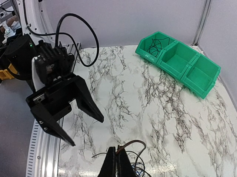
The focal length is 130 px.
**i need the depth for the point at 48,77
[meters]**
0.158 meters, roughly.

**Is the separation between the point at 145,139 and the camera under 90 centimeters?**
yes

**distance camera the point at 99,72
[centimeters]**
The camera is 53.9 centimeters from the point at 99,72.

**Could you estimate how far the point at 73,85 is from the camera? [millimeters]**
That's 213 millimeters.

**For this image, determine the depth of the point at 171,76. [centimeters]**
50.4 centimeters from the camera.

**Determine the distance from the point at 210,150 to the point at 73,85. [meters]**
Approximately 0.448 meters.

